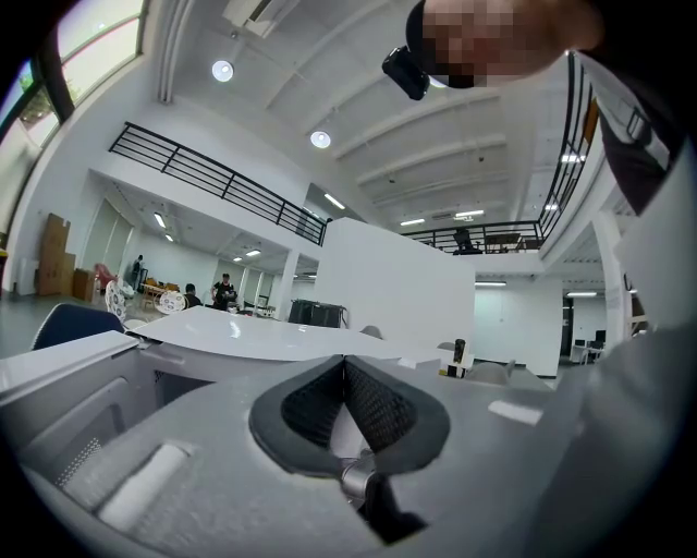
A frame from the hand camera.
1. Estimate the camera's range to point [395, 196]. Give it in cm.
Approx. 549.9cm.
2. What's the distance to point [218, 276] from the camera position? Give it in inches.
Approx. 176.3in.
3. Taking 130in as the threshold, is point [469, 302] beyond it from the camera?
Nope.
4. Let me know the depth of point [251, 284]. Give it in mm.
Approx. 5039mm.
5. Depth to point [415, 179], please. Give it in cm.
Approx. 469.5cm.
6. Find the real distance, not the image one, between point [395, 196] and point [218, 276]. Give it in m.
Approx. 6.634m.
